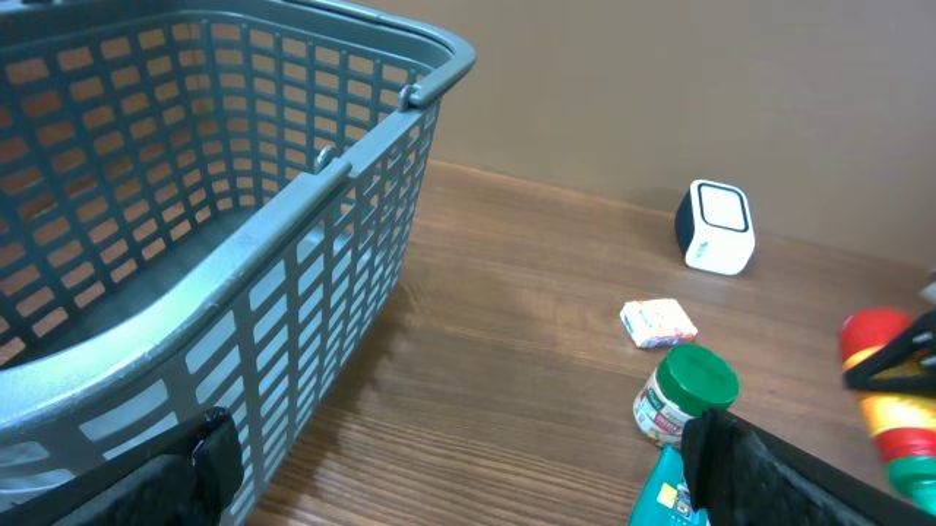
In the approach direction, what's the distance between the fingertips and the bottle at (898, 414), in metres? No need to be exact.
Approx. 0.19 m.
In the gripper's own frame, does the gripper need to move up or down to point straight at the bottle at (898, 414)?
You'd move down.
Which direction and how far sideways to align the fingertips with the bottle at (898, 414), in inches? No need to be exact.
About 12 in right.
